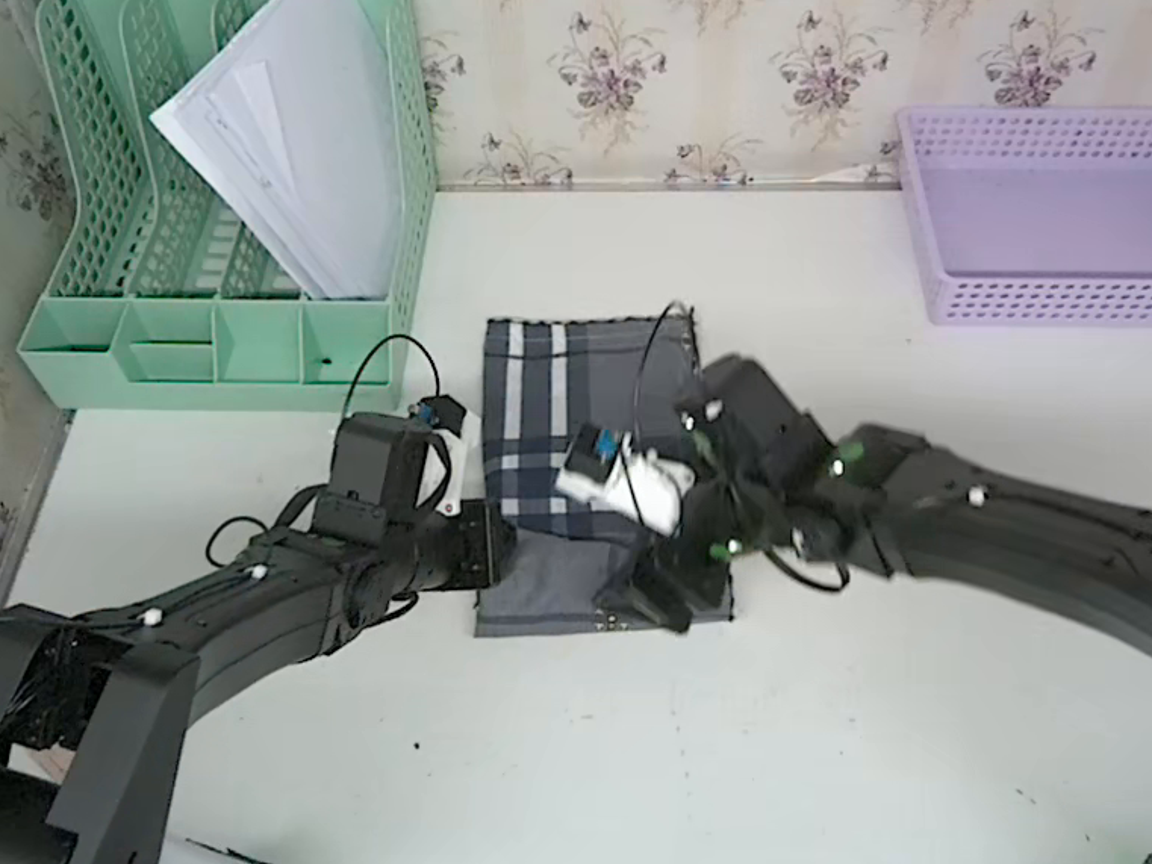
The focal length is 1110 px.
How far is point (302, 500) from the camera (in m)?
0.740
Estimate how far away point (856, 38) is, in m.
1.145
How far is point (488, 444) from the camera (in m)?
1.005
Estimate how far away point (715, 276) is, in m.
1.200
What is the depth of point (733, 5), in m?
1.109
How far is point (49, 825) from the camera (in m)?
0.435
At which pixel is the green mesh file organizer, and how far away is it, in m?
(179, 292), 1.123 m
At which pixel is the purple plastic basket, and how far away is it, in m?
(1024, 215), 1.233 m
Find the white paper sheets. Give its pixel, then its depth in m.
(300, 111), 0.963 m
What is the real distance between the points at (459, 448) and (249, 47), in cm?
39.2
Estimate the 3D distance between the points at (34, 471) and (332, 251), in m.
0.359
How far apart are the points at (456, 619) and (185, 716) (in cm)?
44.1
